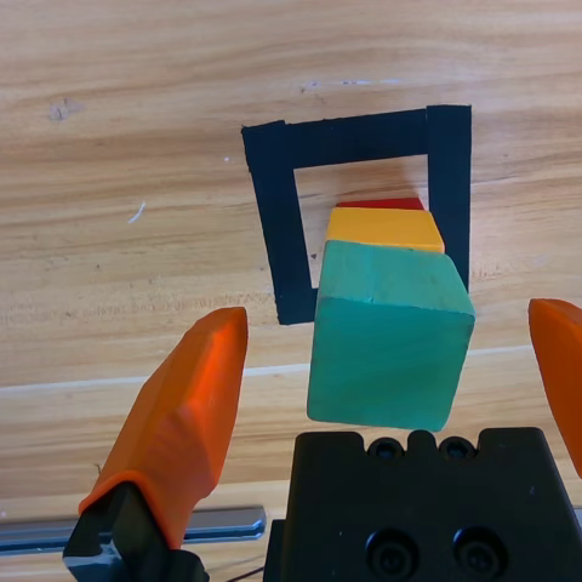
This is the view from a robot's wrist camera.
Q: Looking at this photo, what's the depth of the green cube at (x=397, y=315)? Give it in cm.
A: 11.6 cm
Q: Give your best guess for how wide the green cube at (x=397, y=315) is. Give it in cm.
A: 3.8 cm
